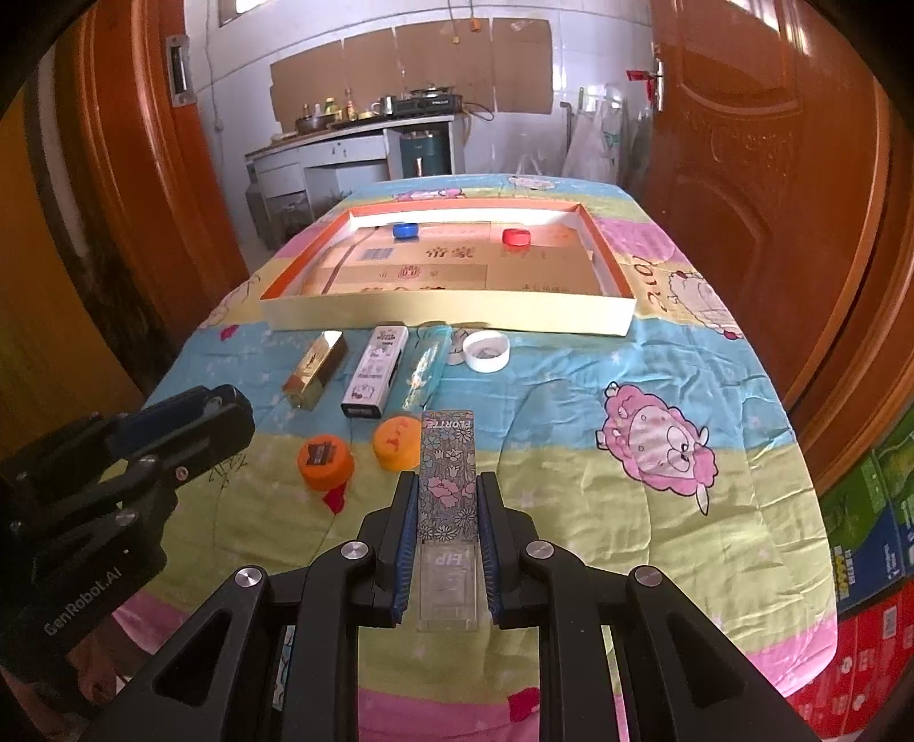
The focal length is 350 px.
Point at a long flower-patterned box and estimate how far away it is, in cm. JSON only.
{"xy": [449, 474], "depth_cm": 11.7}
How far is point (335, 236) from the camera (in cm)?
38.3
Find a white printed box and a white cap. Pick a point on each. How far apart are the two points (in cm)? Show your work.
White printed box: at (377, 371), depth: about 22.2 cm
White cap: at (486, 351), depth: about 23.3 cm
Difference in the image plane: about 7.1 cm
Depth difference = 23.3 - 22.2 = 1.1 cm
Distance = sqrt(difference in the image plane^2 + depth difference^2) = sqrt(7.1^2 + 1.1^2) = 7.2 cm
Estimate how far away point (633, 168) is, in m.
1.24
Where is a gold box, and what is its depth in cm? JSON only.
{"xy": [317, 371], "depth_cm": 22.1}
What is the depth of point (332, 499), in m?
0.17
